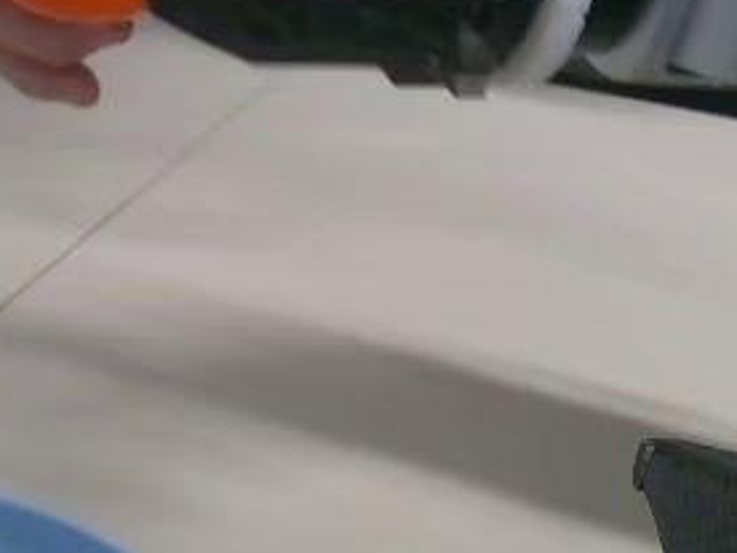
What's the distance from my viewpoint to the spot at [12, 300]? 15.8 inches
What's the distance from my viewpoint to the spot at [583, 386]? 16.2 inches
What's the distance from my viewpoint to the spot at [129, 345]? 15.1 inches
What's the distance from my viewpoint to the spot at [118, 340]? 15.2 inches
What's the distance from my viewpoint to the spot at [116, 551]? 9.9 inches
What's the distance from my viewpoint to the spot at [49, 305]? 15.7 inches
